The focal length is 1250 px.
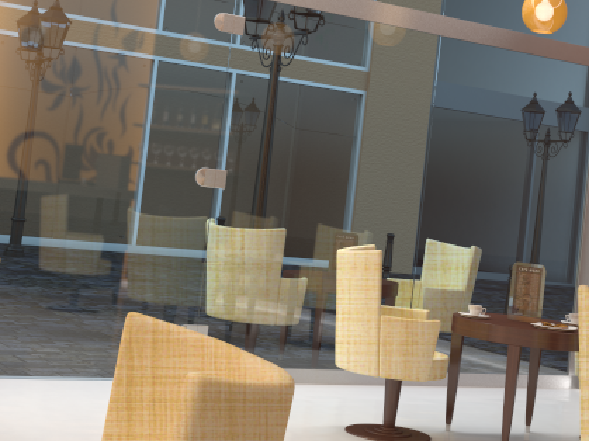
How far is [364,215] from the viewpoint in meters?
8.60

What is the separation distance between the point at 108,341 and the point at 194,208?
98cm

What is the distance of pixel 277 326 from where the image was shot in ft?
27.3

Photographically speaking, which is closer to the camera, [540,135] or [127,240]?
[127,240]

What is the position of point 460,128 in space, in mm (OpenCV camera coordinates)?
(1201, -666, 8950)

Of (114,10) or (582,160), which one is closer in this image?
(114,10)

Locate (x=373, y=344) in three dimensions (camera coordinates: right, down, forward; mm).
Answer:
(419, 656, 6646)

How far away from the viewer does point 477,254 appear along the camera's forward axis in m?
9.10

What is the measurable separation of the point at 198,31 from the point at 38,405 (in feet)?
8.35

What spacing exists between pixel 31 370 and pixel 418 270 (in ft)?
9.20

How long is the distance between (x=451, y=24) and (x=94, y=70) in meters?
2.70

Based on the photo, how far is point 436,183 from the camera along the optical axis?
8.88 m

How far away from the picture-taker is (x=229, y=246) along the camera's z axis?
26.6 feet

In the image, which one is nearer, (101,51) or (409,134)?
(101,51)

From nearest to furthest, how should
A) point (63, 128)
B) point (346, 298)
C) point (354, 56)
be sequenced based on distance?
point (346, 298), point (63, 128), point (354, 56)

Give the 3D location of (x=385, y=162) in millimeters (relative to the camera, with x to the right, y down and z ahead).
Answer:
(637, -407, 8655)

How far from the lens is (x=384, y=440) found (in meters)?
6.74

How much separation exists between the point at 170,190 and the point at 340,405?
5.59 ft

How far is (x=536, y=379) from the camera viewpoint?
24.5ft

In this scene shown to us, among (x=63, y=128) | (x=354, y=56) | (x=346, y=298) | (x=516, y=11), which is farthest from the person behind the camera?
(x=516, y=11)

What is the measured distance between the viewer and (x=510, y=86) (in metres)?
9.15

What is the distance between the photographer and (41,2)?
7.39 m

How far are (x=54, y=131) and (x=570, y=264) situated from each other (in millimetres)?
4201
